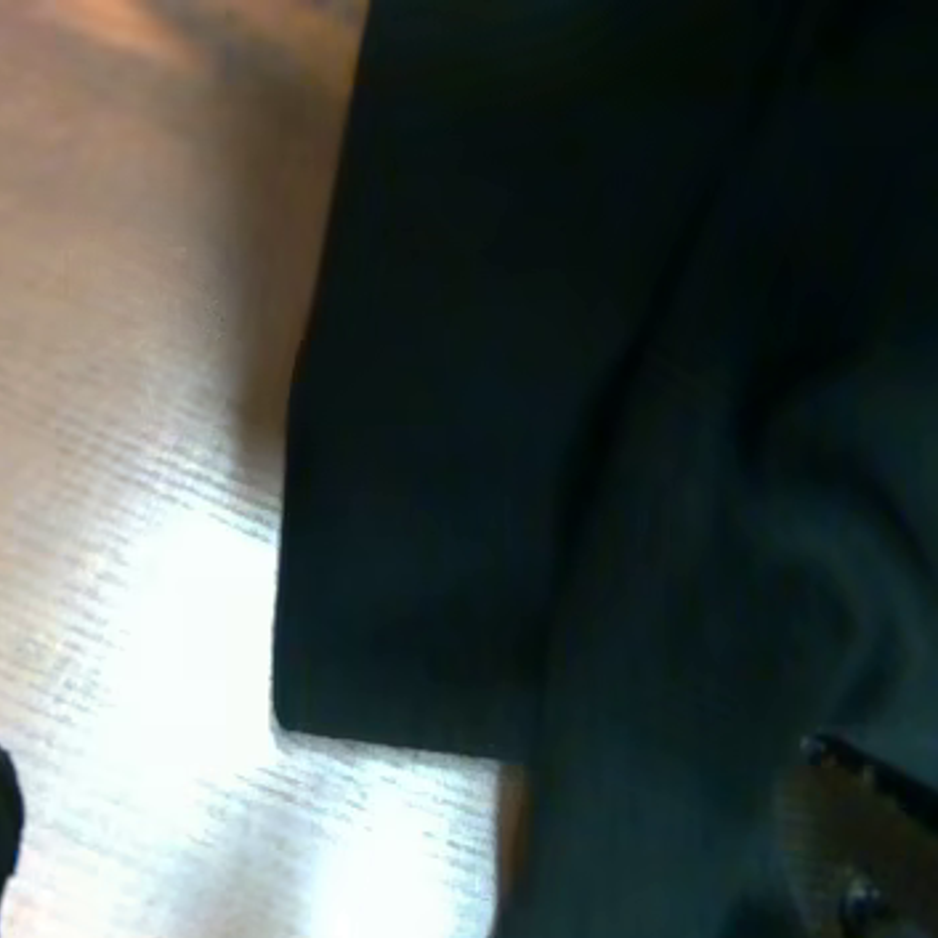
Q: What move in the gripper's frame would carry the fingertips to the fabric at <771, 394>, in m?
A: 0.059 right; 0.024 up; 0.059 forward
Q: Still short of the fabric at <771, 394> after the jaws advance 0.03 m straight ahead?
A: Yes.
